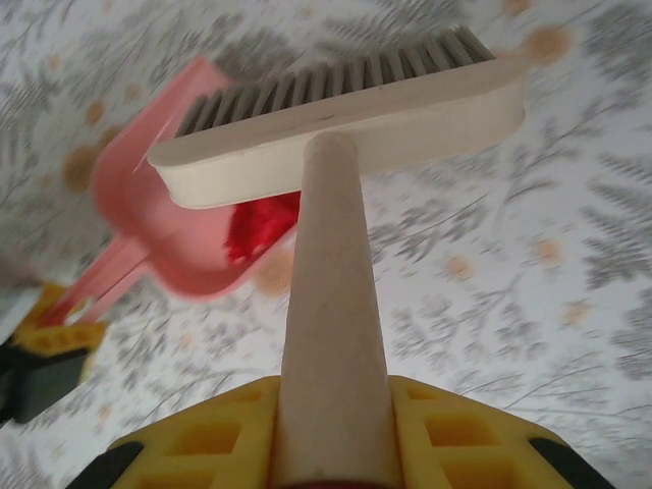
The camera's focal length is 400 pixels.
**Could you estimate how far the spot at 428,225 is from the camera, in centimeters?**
28.6 cm.

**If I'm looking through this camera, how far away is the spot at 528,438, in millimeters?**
66 mm.

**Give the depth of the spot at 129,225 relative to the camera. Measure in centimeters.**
27.3 cm.

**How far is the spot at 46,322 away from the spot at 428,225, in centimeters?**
25.9 cm.

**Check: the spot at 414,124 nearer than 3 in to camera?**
No.

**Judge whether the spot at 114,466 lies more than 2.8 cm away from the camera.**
Yes.

